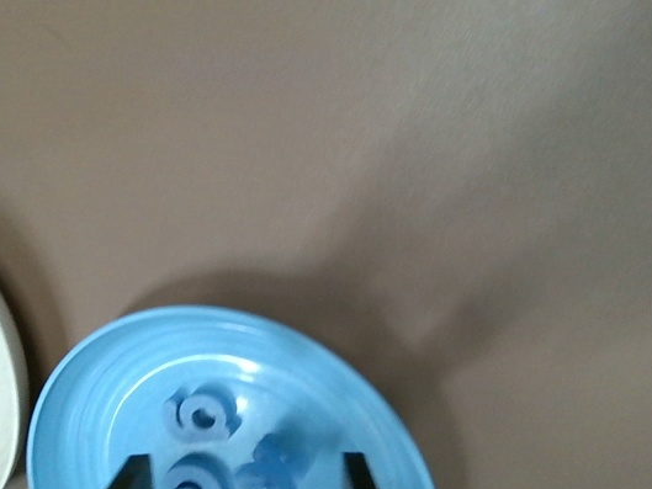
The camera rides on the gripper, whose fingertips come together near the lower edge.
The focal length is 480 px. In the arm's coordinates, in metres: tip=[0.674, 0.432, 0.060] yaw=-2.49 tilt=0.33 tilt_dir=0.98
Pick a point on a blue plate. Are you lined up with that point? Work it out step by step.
Blue plate: at (244, 412)
Where the gripper would land: (291, 403)
Offset right in the picture ≈ -0.023 m
Offset up in the picture ≈ -0.007 m
Picture right, in the arm's axes = (cos(yaw), sin(yaw)) = (cos(-2.49), sin(-2.49)) = (-0.795, -0.606)
Picture up, in the arm's axes = (-sin(yaw), cos(yaw)) = (0.606, -0.795)
Move = offset right · picture right + offset up · picture up = -0.023 · (-0.795, -0.606) + (-0.007) · (0.606, -0.795) = (0.014, 0.020) m
Goal = tip + move = (0.674, 0.432) + (0.014, 0.020) = (0.688, 0.452) m
Distance to move = √(0.014² + 0.020²) = 0.024 m
Lined up (within 0.02 m)? 0.024 ≥ 0.02, so no
